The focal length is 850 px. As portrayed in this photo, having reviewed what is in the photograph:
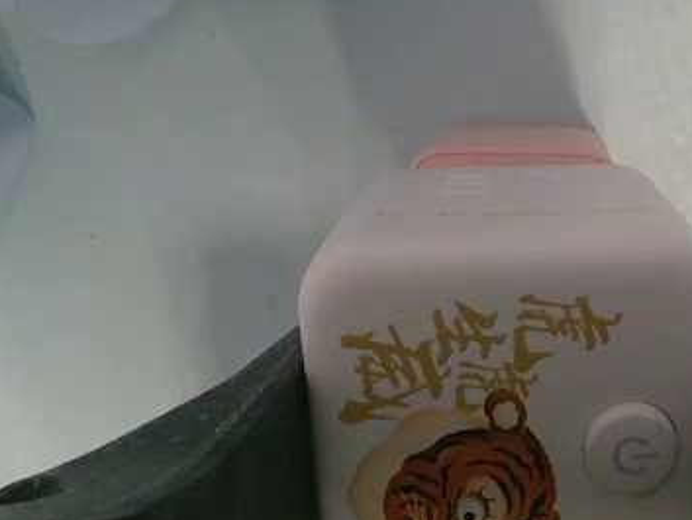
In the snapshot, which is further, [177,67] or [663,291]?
[177,67]

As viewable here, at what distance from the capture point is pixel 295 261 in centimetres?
21.7

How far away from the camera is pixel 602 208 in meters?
0.117

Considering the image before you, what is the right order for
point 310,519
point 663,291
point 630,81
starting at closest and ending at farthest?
1. point 663,291
2. point 310,519
3. point 630,81

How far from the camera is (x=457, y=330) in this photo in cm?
10.7

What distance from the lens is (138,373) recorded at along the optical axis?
0.240 m

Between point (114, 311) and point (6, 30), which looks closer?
point (6, 30)

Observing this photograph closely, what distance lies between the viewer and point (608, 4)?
17.8cm

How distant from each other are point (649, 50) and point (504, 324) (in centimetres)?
10.3

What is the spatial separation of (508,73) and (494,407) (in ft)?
0.335

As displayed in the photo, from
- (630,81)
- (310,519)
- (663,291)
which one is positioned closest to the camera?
(663,291)

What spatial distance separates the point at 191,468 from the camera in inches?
3.41

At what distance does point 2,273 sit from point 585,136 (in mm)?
152

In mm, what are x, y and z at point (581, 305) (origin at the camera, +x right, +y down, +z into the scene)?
(30, 6, 104)

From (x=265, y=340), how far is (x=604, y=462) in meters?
0.132

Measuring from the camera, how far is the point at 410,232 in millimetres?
113

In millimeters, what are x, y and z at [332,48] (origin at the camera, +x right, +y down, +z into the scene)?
(-2, -48, 195)

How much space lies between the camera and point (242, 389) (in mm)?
111

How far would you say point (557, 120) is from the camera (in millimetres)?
190

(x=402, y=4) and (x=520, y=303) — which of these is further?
(x=402, y=4)

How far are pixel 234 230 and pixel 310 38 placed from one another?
5.2 centimetres

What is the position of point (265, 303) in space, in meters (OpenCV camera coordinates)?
(-0.019, 0.011, 0.224)

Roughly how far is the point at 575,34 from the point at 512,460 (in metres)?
0.109
